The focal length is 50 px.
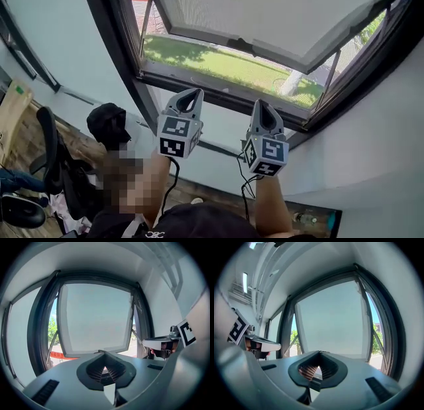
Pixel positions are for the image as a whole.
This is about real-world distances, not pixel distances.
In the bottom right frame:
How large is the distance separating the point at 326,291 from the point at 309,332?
508 mm

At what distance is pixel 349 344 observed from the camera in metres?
0.394

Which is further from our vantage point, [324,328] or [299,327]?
[299,327]

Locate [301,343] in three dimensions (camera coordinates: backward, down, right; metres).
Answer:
(-0.669, 0.269, -0.252)

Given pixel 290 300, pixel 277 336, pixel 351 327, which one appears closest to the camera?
pixel 351 327

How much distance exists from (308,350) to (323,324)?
42.5cm

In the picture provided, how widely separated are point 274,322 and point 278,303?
0.822 meters

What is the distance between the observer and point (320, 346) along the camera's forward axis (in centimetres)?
53.9

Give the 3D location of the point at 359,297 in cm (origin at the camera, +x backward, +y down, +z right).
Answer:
(-32.0, -23.3, 34.6)

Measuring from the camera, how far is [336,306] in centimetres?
43.1

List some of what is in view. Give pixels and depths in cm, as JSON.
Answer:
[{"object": "panel", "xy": [332, 320], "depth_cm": 45.9}]

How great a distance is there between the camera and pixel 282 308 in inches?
34.19

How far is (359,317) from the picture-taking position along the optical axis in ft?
1.126

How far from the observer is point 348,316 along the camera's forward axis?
387mm

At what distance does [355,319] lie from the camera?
0.360 m

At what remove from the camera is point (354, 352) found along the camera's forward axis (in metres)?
0.369

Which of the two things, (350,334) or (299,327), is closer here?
(350,334)

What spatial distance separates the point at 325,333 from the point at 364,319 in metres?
0.380
